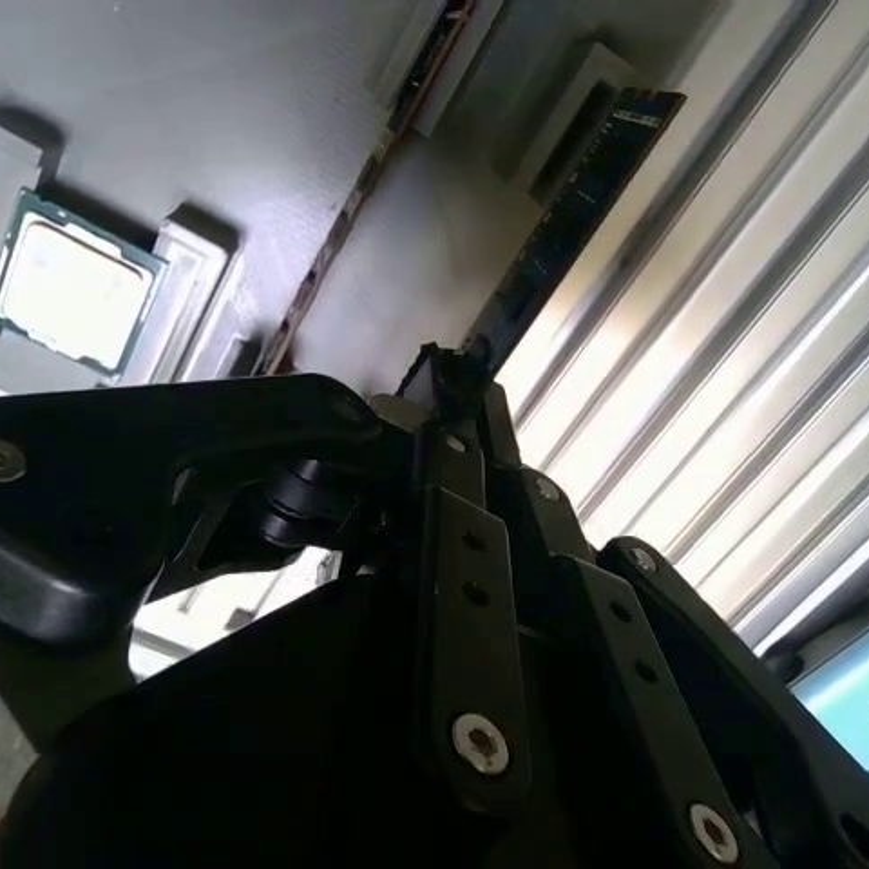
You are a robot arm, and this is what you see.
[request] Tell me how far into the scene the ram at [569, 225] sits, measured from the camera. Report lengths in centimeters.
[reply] It's 14.3cm away.
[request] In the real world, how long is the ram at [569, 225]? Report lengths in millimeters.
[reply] I'd put the ram at [569, 225] at 58mm.
